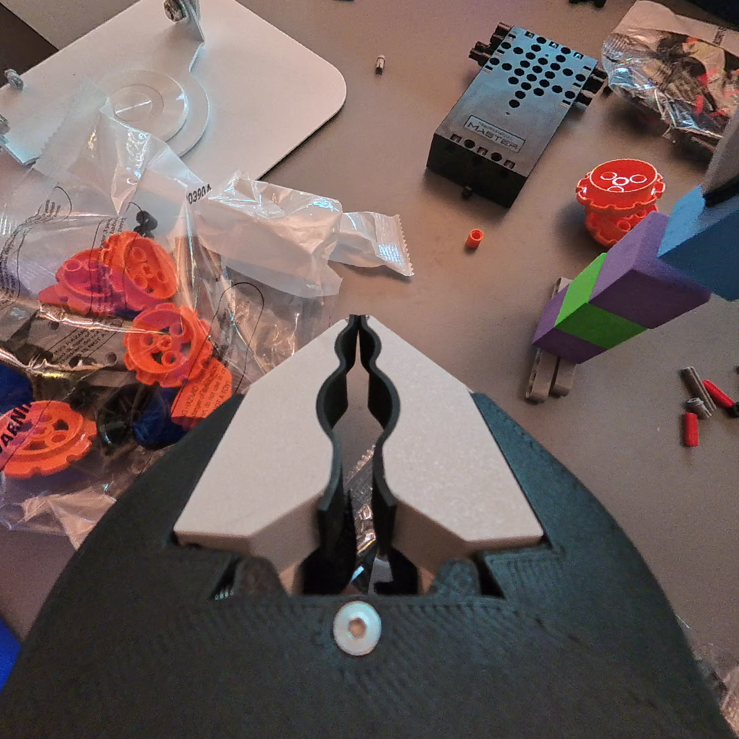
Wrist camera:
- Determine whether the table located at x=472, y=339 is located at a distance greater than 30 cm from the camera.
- no
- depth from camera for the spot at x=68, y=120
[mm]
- Maybe 170 mm.
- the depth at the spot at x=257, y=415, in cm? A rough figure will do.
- It's roughly 9 cm from the lens.
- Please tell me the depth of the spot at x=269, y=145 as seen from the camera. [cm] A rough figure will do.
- I'd estimate 23 cm.
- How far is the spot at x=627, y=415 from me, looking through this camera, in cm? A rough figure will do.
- Looks like 20 cm.
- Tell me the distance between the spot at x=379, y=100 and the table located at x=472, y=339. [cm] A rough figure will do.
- They're about 17 cm apart.
